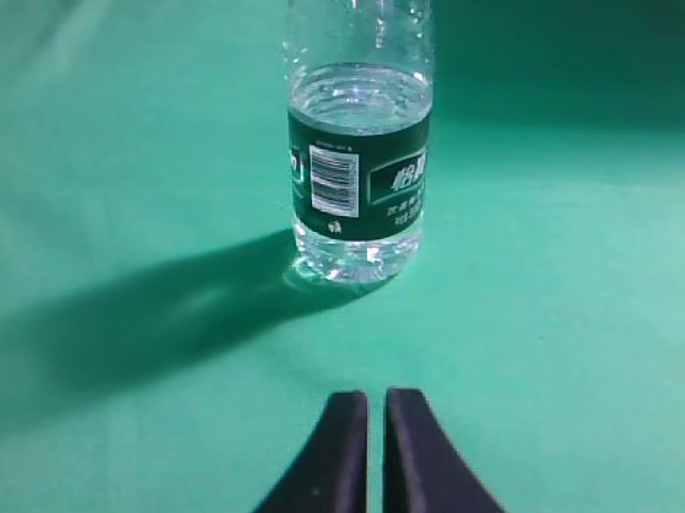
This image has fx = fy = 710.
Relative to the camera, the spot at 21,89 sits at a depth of 49 centimetres.
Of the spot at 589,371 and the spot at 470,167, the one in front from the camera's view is the spot at 589,371.
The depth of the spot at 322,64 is 27 centimetres.
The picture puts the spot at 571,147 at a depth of 42 centimetres.
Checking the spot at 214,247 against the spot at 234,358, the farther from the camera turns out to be the spot at 214,247.
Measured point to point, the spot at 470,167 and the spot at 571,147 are 7 centimetres apart.
